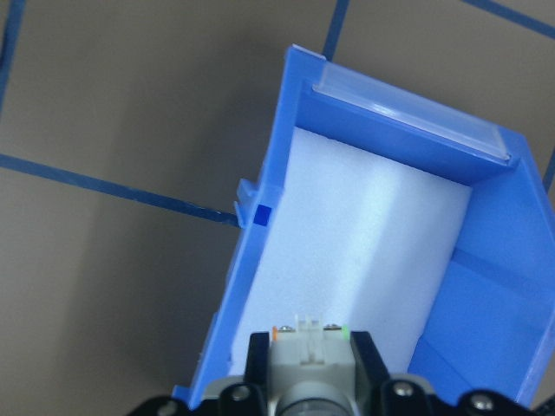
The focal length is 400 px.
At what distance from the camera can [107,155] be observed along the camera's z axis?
0.320m

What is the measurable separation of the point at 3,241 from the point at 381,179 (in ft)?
1.019

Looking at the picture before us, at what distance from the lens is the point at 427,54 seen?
34.6 cm

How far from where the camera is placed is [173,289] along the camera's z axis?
0.344 metres

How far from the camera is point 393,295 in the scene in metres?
0.355

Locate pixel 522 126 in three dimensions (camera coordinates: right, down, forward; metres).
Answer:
(0.223, -0.075, 0.370)

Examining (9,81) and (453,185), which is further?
(453,185)

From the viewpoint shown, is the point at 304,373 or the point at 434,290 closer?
the point at 304,373

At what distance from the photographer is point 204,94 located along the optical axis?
32.4cm

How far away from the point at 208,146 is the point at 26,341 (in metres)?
0.222

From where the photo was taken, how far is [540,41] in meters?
0.360

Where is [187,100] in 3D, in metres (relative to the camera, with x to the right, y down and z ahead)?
(-0.075, -0.086, 0.323)

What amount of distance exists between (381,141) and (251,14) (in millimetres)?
145

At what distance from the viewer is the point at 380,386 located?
0.117m

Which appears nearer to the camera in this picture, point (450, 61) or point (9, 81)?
point (9, 81)

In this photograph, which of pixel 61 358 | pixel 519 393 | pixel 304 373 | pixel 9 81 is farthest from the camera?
pixel 61 358

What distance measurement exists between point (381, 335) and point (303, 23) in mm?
276

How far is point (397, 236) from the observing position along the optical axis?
34.9 cm

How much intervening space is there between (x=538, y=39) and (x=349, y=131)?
0.208m

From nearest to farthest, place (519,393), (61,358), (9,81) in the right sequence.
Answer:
(519,393)
(9,81)
(61,358)

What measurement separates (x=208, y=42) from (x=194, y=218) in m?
0.143

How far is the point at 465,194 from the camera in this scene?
13.85 inches

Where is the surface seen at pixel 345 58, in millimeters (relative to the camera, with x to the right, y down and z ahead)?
(54, -125, 336)
